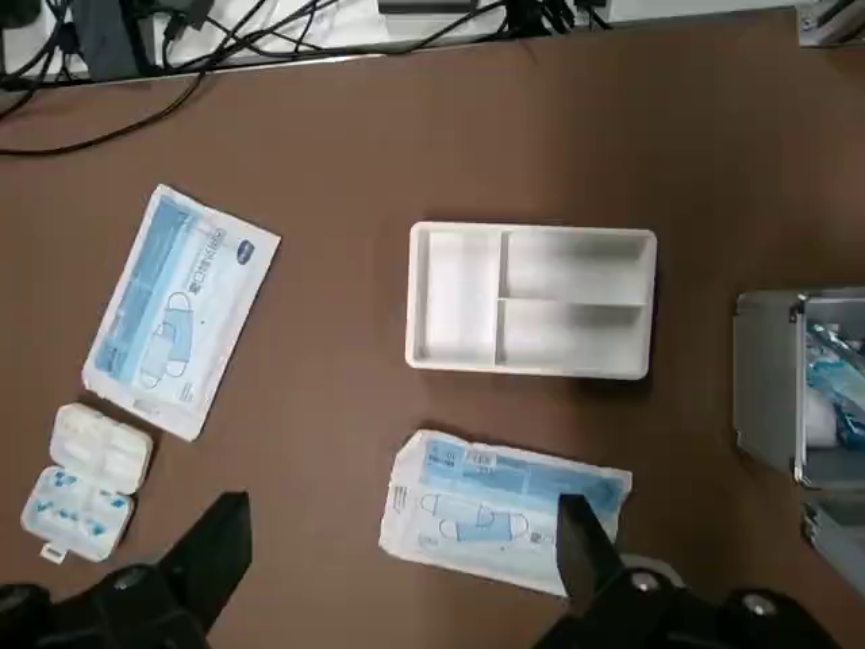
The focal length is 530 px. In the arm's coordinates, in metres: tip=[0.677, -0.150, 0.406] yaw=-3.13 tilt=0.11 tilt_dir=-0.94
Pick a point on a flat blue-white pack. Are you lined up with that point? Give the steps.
Flat blue-white pack: pixel (503, 495)
Where the gripper would land: (457, 370)
Error right in the picture ≈ 0.046 m
Error up in the picture ≈ -0.132 m
Picture right, in the arm's axes = (cos(yaw), sin(yaw)) = (cos(-3.13), sin(-3.13)) = (-1.000, -0.012)
Picture up, in the arm's axes = (-sin(yaw), cos(yaw)) = (0.012, -1.000)
Move = error right × picture right + error up × picture up = 0.046 × (-1.000, -0.012) + (-0.132) × (0.012, -1.000) = (-0.048, 0.131) m
New position = tip + move = (0.677, -0.150) + (-0.048, 0.131) = (0.629, -0.019) m
Distance to move = √((-0.048)² + 0.131²) = 0.140 m
Lined up (within 0.02 m)? 0.140 ≥ 0.02, so no
